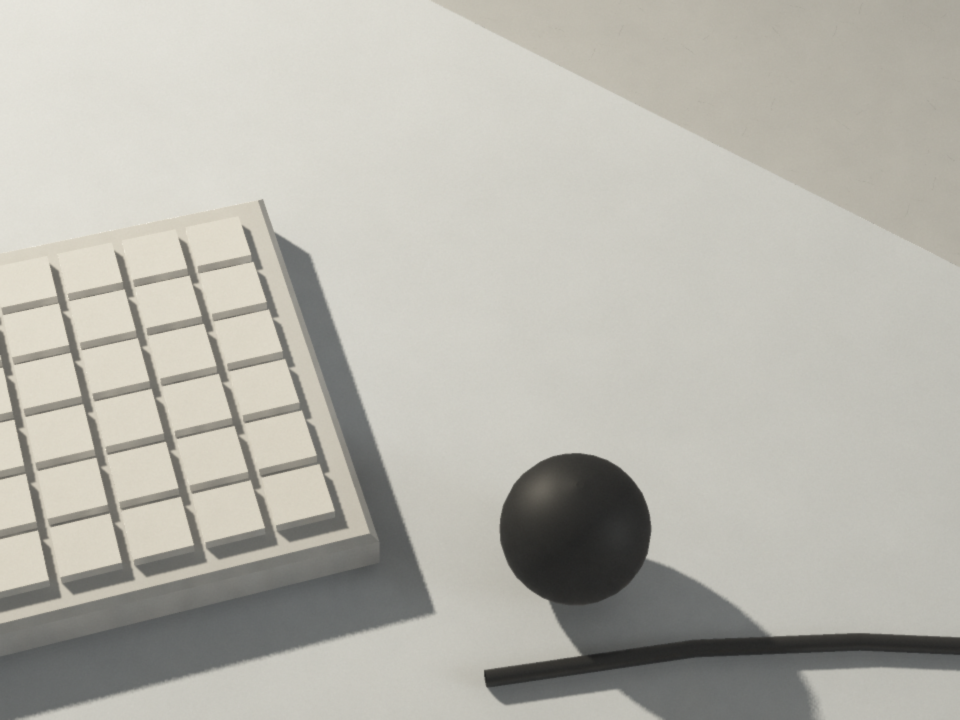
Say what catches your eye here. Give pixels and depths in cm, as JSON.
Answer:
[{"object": "ball", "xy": [575, 529], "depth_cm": 51.3}]

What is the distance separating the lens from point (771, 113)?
6.091 feet

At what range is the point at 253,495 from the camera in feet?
1.773

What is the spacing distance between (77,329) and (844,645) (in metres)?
0.230

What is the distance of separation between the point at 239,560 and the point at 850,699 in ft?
0.534

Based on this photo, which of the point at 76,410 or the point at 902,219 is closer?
the point at 76,410

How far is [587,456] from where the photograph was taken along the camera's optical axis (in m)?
0.529

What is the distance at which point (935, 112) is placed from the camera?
1863mm

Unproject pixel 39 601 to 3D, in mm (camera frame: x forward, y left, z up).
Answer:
(522, 113, -62)

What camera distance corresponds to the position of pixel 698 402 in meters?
0.586

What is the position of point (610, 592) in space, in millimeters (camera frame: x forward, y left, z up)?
(524, -34, -60)

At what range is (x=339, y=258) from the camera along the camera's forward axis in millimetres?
617

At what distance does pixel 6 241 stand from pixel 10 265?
3.1 cm

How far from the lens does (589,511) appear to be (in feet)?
1.686

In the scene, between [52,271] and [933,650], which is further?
[52,271]

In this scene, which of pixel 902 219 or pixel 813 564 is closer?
pixel 813 564

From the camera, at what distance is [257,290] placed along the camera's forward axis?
0.586m

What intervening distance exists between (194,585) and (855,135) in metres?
1.402
